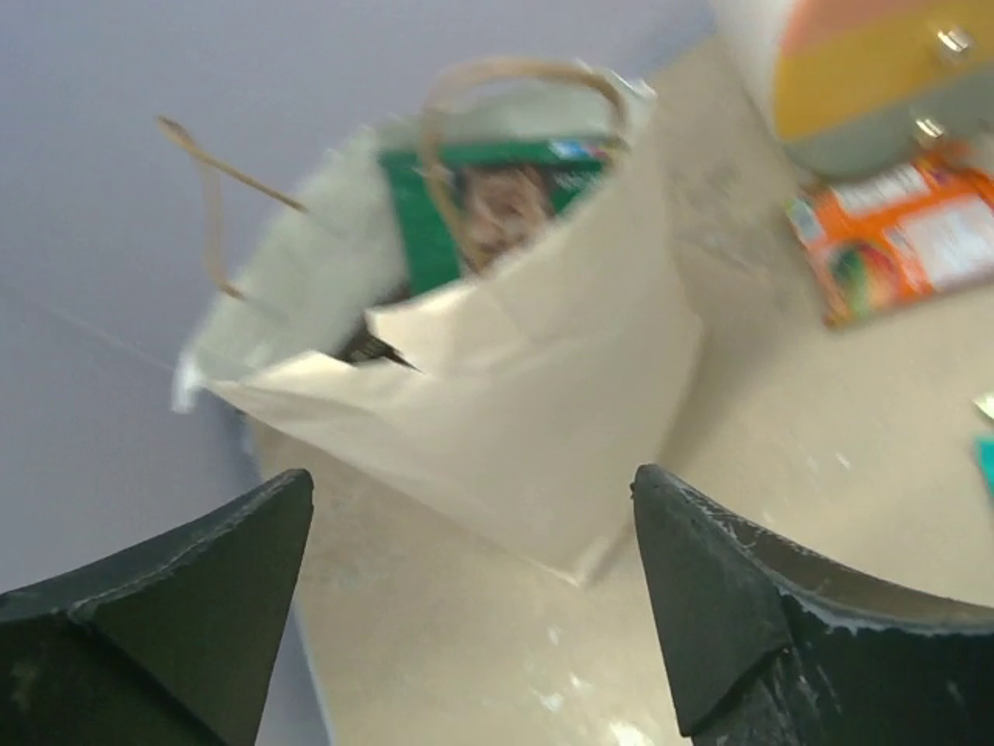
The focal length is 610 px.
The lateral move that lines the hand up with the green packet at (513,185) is 0.6 inches to the right.
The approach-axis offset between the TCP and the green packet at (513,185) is 10.6 inches.
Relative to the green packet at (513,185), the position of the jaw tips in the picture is lower.
